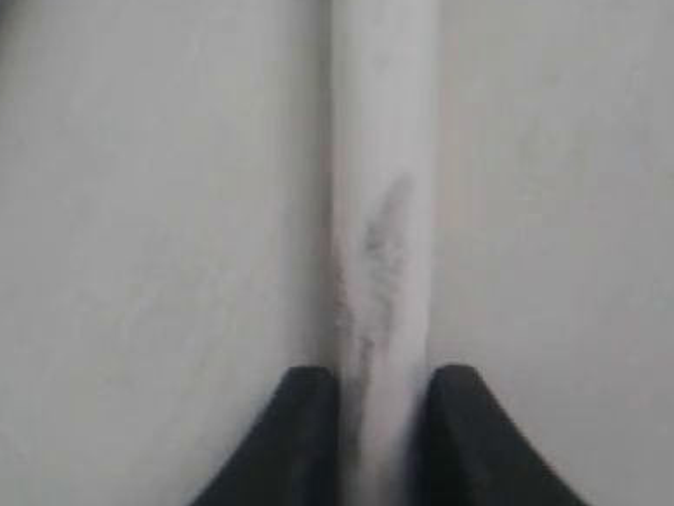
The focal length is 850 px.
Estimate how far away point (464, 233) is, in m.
0.12
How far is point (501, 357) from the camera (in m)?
0.13
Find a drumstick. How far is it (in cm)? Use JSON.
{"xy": [381, 72], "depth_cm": 11.3}
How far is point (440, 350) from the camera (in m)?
0.13
